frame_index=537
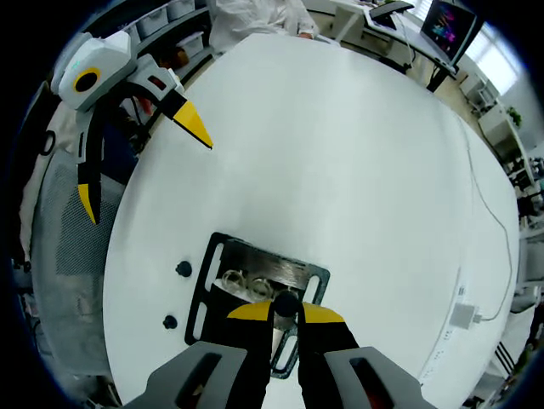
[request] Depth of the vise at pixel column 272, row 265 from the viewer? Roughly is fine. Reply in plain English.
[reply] 0.15 metres.
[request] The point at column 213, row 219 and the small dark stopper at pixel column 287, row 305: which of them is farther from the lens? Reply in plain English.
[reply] It would be the point at column 213, row 219.
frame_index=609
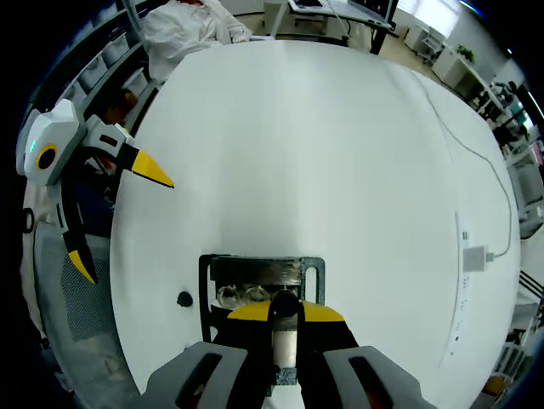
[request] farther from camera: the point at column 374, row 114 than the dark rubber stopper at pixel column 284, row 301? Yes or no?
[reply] yes
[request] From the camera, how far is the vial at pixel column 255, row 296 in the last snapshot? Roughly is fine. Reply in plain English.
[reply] Around 0.13 metres.
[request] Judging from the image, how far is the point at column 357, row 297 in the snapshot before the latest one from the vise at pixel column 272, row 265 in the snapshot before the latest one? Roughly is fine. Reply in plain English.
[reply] Just about 0.12 metres.
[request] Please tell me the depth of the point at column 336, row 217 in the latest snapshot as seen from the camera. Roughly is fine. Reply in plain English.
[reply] Looks like 0.20 metres.
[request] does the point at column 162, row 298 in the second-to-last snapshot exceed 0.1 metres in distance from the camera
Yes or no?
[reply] yes
